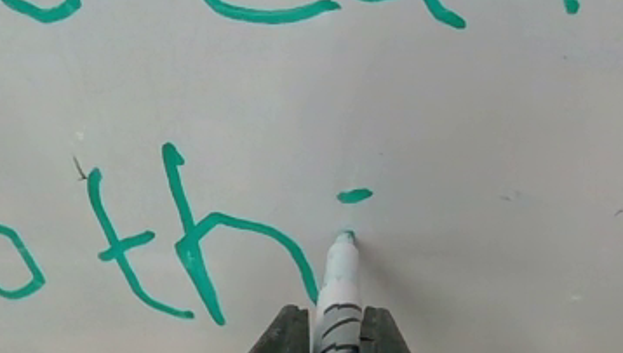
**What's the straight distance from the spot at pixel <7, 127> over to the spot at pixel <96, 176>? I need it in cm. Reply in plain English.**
Around 2.6 cm, point to point.

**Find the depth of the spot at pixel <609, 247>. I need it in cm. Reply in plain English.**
That's 19.8 cm.

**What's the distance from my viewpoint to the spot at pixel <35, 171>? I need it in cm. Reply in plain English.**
Depth: 21.6 cm.

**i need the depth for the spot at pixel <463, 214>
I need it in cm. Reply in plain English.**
I'd estimate 20.0 cm.

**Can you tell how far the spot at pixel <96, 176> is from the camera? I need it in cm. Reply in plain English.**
Looks like 21.3 cm.

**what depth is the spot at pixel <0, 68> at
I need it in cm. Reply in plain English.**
Roughly 20.1 cm from the viewpoint.

